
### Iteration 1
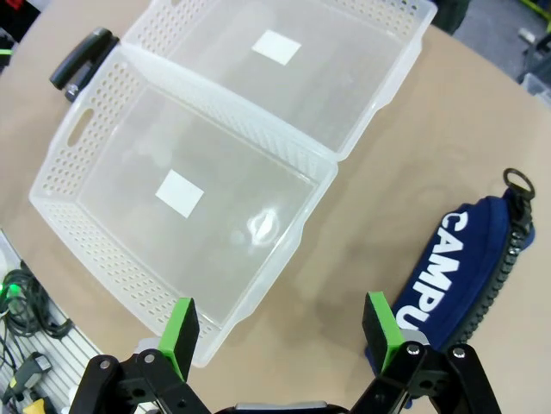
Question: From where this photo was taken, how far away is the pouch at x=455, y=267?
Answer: The pouch at x=455, y=267 sits about 0.245 meters away.

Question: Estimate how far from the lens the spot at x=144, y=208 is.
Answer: Approximately 0.345 meters.


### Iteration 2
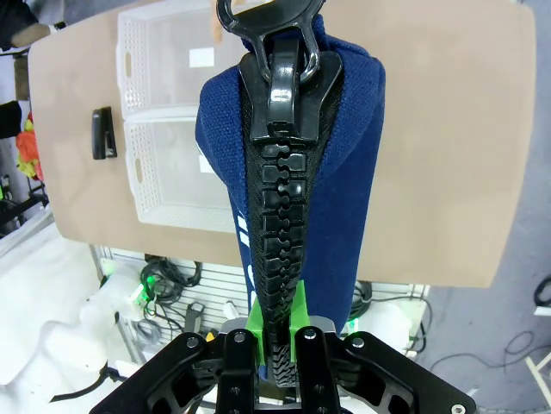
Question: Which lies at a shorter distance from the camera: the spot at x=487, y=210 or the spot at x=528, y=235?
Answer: It looks like the spot at x=487, y=210 is nearer.

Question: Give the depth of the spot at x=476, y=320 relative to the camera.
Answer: Maybe 1.611 meters.

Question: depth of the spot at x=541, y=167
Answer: The depth is 1.186 meters.


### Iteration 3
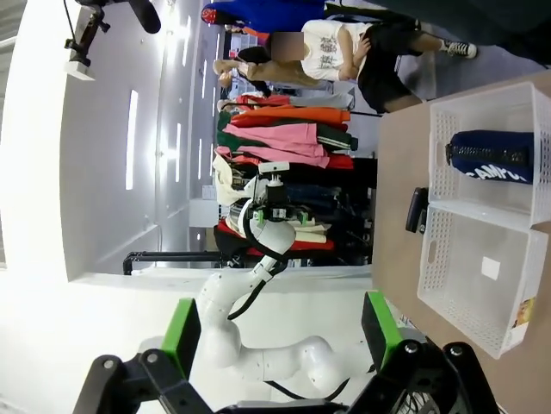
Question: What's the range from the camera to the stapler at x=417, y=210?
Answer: Depth: 0.718 meters.

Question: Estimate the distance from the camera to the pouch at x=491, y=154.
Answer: Somewhere near 0.408 meters.

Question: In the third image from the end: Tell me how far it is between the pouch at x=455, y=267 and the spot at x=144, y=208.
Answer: Roughly 0.335 meters.

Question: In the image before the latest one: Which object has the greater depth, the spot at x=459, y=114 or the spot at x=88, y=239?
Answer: That's the spot at x=88, y=239.

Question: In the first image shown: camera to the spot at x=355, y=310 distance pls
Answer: 0.303 meters from the camera.

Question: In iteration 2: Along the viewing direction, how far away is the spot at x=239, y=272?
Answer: It's about 0.870 meters away.

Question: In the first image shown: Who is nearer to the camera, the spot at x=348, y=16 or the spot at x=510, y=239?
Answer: Closer: the spot at x=510, y=239

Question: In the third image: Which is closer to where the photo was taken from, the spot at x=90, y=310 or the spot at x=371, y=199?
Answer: Pretty sure it's the spot at x=90, y=310.

